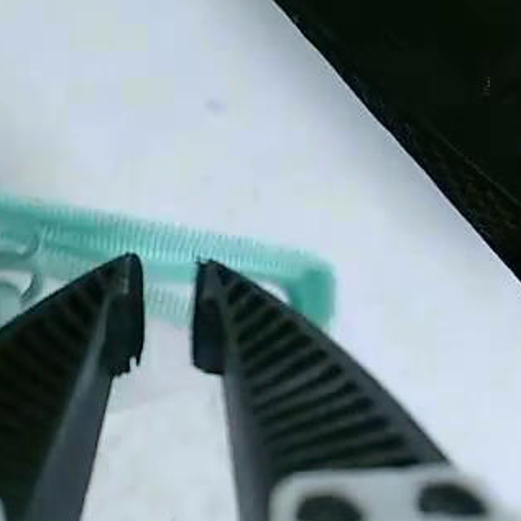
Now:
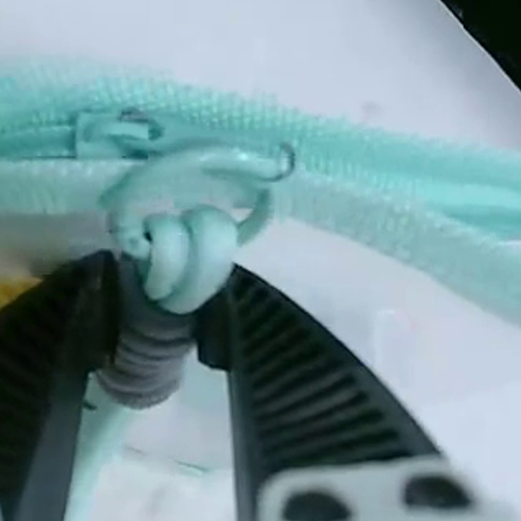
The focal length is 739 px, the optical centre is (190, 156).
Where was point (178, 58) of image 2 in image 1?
[21, 40]
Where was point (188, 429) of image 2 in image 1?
hidden
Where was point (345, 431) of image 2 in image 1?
on the gripper
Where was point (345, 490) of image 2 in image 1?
on the gripper
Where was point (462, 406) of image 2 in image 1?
hidden
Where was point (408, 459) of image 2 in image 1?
on the gripper
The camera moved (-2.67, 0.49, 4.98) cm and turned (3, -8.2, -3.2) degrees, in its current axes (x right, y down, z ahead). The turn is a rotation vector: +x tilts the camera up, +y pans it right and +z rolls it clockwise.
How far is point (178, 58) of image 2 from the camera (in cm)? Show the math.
In image 1: (21, 40)
Lens distortion: small
Without the rotation = (21, 40) rotated by (-3, 8.2, 3.2) degrees = (136, 75)
Disparity in x = 136 - 178 = -42 px
Pixels from centre = 136 - 190 = -54 px
Depth = (focal length × move right - pixels from centre × move ahead) / disparity = (739 × (-2.67) - (-54) × 4.98) / (-42) = (-1973.13 - (-268.92)) / (-42) = -1704.21 / (-42) = 40.6 cm
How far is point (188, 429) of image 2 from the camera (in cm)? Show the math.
In image 1: hidden, so can't triangulate
Estimated depth ≈ 31.4 cm
